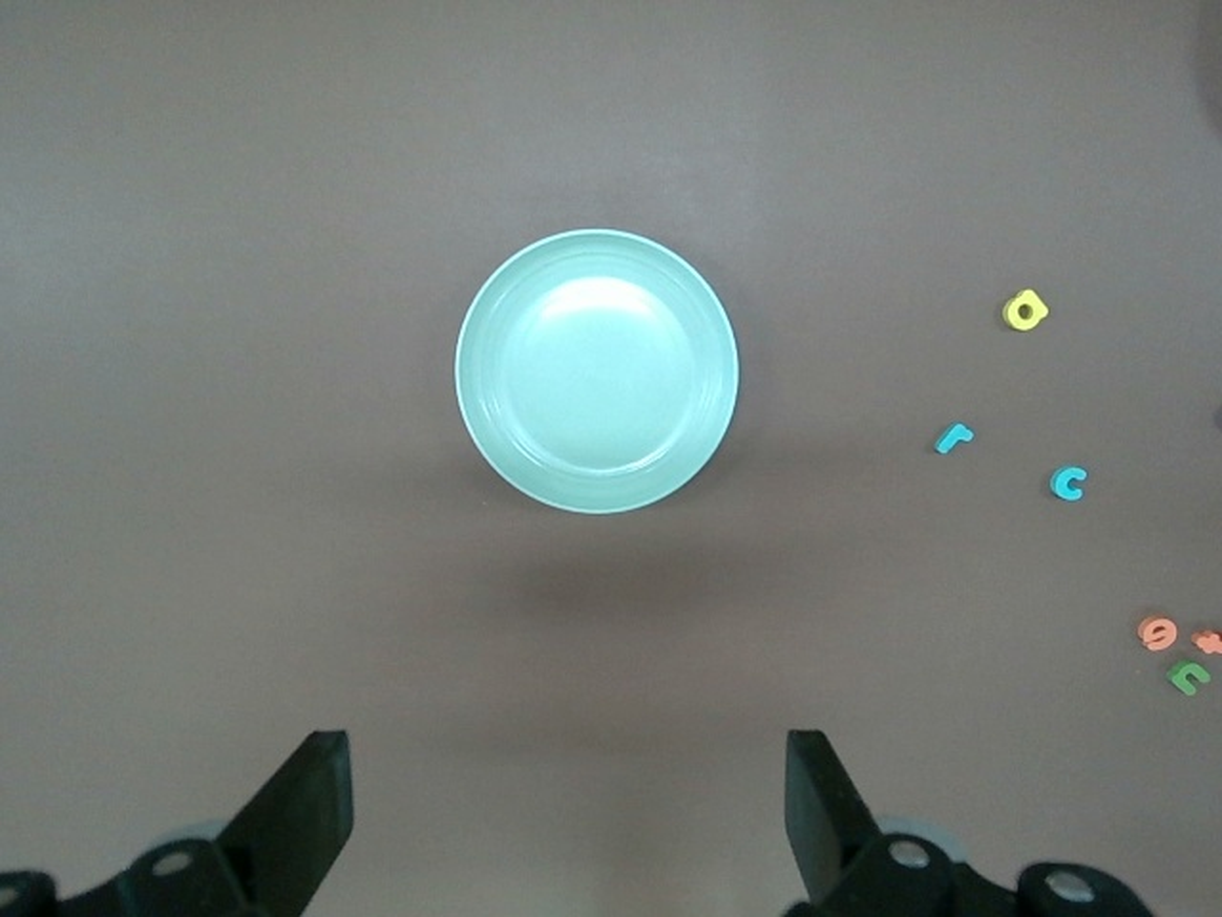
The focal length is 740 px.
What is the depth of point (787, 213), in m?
0.519
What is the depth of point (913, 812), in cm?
60.6
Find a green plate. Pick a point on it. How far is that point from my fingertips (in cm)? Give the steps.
Where the fingertips would meet: at (570, 746), depth ≈ 16.4 cm
Green plate: at (596, 363), depth ≈ 53.5 cm
Forward = object depth − fingertip depth = 53.5 − 16.4 = 37.1 cm
Right of the fingertips ≈ -0.4 cm
Down from the fingertips ≈ -13.7 cm
Straight-line distance = √(forward² + right² + down²) = √(37.1² + (-0.4)² + (-13.7)²) = 39.6 cm
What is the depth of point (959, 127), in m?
0.506
